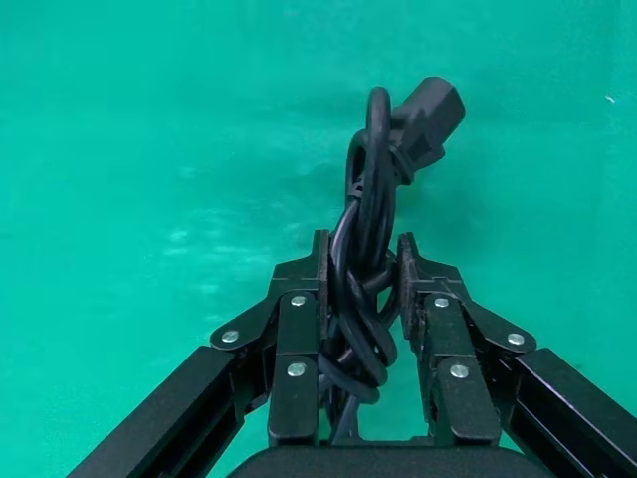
which one is more distant the spot at pixel (8, 83) or the spot at pixel (240, 373)
(a) the spot at pixel (240, 373)
(b) the spot at pixel (8, 83)
Answer:
(b) the spot at pixel (8, 83)
Estimate the distance from the camera to the spot at pixel (55, 422).
(a) 24.7 cm
(b) 52.8 cm
Answer:
(a) 24.7 cm
How long would a straight line from the spot at pixel (8, 83) to the spot at pixel (591, 328) be?
(a) 68.4 cm
(b) 32.8 cm
(c) 15.7 cm
(d) 142.9 cm
Answer:
(b) 32.8 cm
How far is it from the spot at pixel (180, 26) over to the spot at pixel (55, 422)?
(a) 42.3 cm
(b) 22.6 cm
Answer:
(b) 22.6 cm
What's the spatial distance between the spot at pixel (240, 373) and the spot at pixel (635, 223)?
(a) 32.6 cm
(b) 52.3 cm
(c) 20.3 cm
Answer:
(c) 20.3 cm
